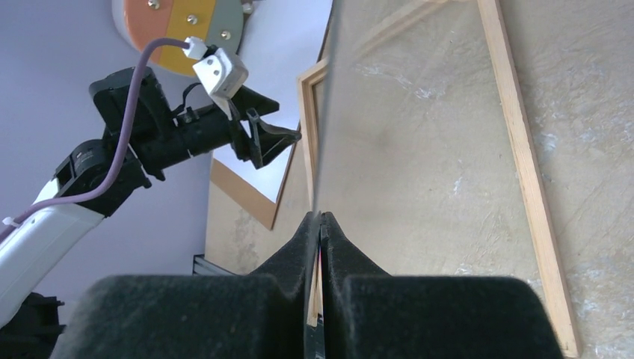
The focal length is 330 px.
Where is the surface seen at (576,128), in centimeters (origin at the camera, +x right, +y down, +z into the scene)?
(25.3, -5.7, 32.1)

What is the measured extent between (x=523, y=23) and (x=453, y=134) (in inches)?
5.54

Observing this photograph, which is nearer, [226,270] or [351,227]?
[351,227]

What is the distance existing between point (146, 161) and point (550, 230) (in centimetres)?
45.1

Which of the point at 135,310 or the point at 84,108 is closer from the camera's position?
the point at 135,310

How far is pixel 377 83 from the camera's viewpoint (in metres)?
0.50

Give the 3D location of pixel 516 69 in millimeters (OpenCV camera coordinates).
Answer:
(218, -130, 362)

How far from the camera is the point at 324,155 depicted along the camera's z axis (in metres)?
0.57

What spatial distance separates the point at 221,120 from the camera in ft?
1.31

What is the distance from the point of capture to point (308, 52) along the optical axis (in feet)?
2.00

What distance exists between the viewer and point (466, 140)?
15.63 inches

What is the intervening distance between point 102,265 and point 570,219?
0.89 m

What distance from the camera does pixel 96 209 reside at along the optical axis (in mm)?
368

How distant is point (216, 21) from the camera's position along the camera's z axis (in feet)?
2.31

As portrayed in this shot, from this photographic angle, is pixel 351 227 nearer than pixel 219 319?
No

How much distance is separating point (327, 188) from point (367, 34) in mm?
256

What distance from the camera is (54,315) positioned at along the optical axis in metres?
0.45
